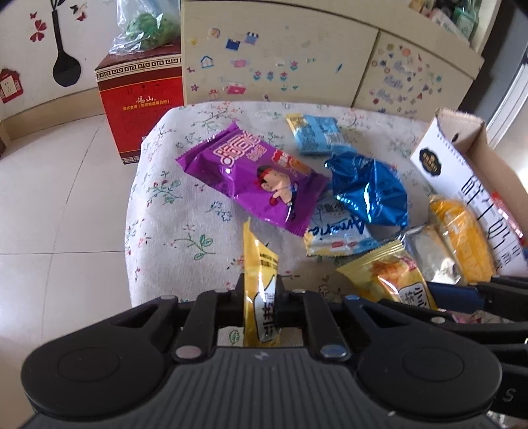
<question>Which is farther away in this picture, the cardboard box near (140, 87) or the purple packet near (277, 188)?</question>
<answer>The cardboard box.</answer>
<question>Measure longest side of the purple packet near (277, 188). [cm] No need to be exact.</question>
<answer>10 centimetres.</answer>
